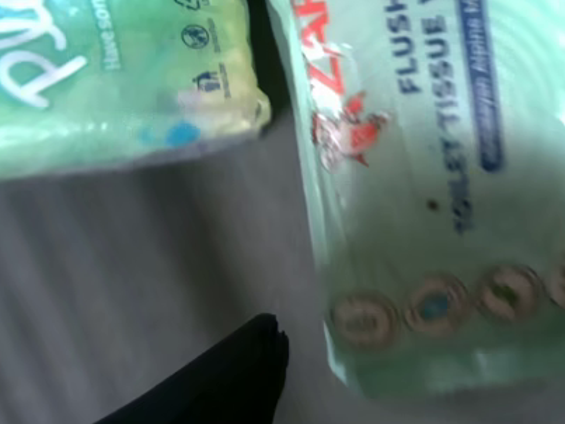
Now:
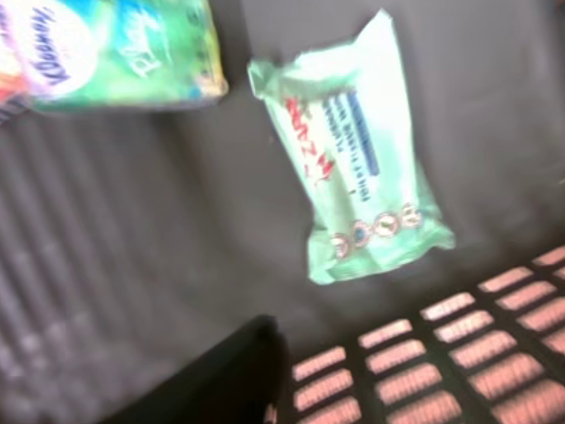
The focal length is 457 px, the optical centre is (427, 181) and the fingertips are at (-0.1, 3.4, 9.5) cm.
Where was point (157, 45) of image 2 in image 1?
[76, 13]
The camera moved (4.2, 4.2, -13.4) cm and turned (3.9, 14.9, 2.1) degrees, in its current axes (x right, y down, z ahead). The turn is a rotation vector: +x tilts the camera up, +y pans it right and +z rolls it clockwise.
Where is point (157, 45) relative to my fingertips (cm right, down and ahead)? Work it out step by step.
Same point in image 1: (76, 13)
Lens distortion: small
Corrected for the turn = (76, 13) rotated by (-3.9, -14.9, -2.1) degrees = (-160, 23)
Shift in x = -160 - 157 = -317 px
Pixels from centre = -160 - 427 = -587 px
Depth = (focal length × move right - pixels from centre × move ahead) / shift = (457 × 4.2 - (-587) × (-13.4)) / (-317) = (1919.4 - 7865.8) / (-317) = -5946.4 / (-317) = 18.8 cm
Right of the camera = (x - centre x) × depth / focal length = (157 - 427) × 18.8 / 457 = -11.1 cm
Down from the camera = (y - centre y) × depth / focal length = (45 - 181) × 18.8 / 457 = -5.6 cm
From the fingertips = (right, down, depth) - fingertips = (-11.1, -5.6, 18.8) - (-0.1, 3.4, 9.5) = (-11.0, -9.0, 9.3) cm
Would the fingertips close on that exact spot? no
